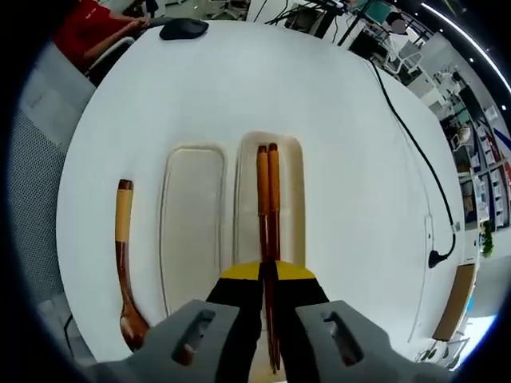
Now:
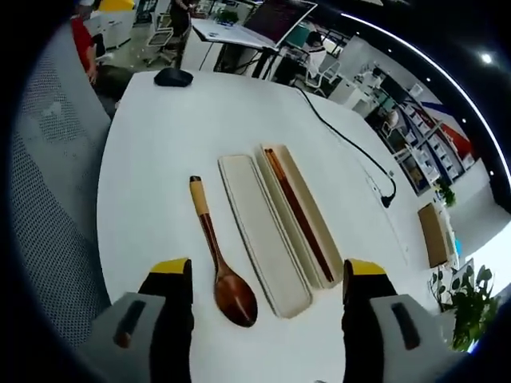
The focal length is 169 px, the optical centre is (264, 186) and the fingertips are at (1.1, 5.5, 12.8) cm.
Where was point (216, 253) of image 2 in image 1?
[124, 294]
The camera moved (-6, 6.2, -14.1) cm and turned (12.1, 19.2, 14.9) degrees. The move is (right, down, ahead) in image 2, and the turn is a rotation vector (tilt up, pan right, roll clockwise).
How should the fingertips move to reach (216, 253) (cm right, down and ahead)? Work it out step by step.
In image 1: (124, 294)
Lens distortion: too large to triangulate
Depth by eye: about 16.6 cm
Right of the camera: about -5.1 cm
Down from the camera: about 7.2 cm
Offset = (right, down, depth) - fingertips = (-5.1, 7.2, 16.6) - (1.1, 5.5, 12.8) = (-6.2, 1.7, 3.8) cm
Is that point where the fingertips would close? no
